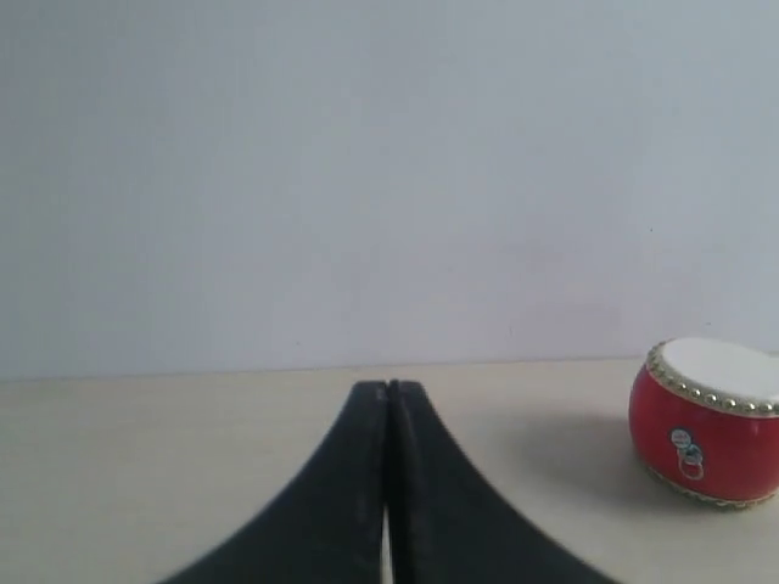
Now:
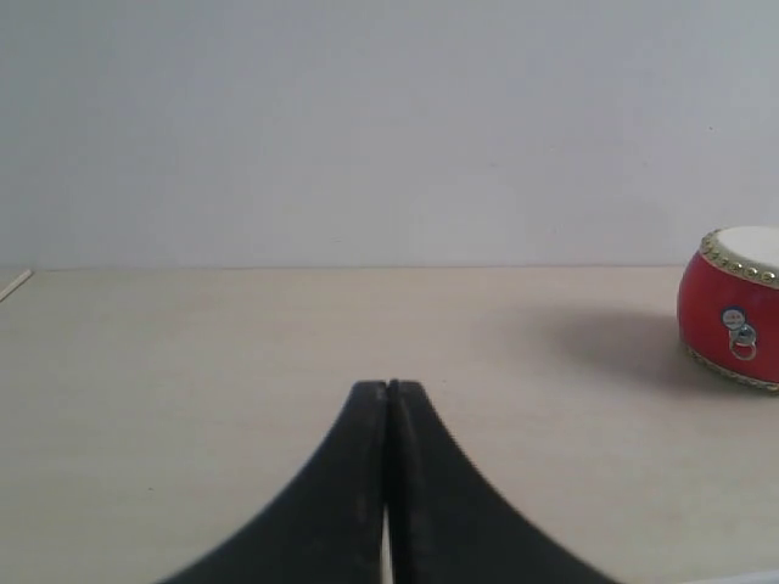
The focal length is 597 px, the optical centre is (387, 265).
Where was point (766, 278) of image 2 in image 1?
[708, 400]
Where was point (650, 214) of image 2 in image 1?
[602, 311]
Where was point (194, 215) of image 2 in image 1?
[154, 323]
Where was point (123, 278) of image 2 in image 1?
[80, 388]
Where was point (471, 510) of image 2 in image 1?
on the gripper
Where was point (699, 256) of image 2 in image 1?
[646, 371]
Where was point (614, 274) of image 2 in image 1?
[570, 370]
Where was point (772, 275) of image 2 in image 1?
[713, 398]
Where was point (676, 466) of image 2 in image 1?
out of view
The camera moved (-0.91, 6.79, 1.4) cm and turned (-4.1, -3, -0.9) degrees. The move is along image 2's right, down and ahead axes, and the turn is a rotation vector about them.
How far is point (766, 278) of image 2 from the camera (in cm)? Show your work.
Match in image 1: (708, 400)
Lens distortion: small
With the camera's turn undone = (708, 400) rotated by (4.1, 3, 0.9) degrees = (743, 364)
Disparity in y = 364 - 278 = 86 px
Pixels from centre = 364 - 265 = 99 px
Depth = (focal length * move down - pixels from centre * move ahead) / disparity = (597 * 6.79 - 99 * 1.4) / 86 = (4053.63 - 138.6) / 86 = 3915.03 / 86 = 45.5 cm
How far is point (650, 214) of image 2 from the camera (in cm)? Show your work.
Match in image 1: (602, 311)
Lens distortion: small
With the camera's turn undone = (602, 311) rotated by (4.1, 3, 0.9) degrees = (637, 272)
Disparity in y = 272 - 214 = 58 px
Pixels from centre = 272 - 265 = 7 px
Depth = (focal length * move down - pixels from centre * move ahead) / disparity = (597 * 6.79 - 7 * 1.4) / 58 = (4053.63 - 9.8) / 58 = 4043.83 / 58 = 69.7 cm
